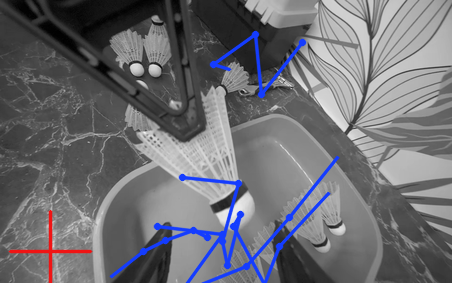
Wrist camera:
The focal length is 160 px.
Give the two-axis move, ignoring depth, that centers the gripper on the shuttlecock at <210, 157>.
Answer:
Left by 0.8cm, then up by 3.7cm
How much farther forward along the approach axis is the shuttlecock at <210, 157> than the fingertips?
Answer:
1.7cm
